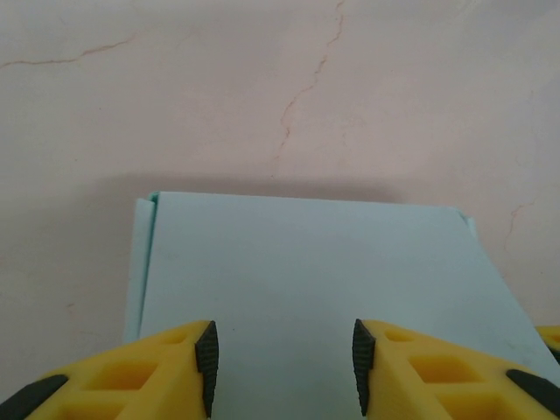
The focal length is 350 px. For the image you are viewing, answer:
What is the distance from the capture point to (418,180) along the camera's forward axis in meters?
0.221

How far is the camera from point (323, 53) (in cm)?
23.4

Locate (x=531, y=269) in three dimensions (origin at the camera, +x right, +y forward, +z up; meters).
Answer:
(0.163, 0.221, -0.039)

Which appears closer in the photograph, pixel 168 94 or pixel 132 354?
pixel 132 354

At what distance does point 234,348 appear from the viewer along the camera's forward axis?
0.119 m

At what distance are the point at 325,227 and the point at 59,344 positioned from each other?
12.6 centimetres

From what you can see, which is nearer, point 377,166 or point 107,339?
point 107,339

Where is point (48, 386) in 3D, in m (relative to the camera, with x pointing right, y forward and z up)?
(-0.041, 0.060, -0.031)

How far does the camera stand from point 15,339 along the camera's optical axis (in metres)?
0.143

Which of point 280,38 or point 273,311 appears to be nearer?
point 273,311

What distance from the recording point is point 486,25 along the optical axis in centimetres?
28.9

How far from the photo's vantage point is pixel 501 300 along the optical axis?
0.145 m

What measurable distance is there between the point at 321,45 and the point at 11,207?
0.671ft

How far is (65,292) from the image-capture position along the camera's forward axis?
0.152m

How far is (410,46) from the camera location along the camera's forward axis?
0.258 meters

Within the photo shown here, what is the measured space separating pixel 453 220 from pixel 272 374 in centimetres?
11.6

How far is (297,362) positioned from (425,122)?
189 mm
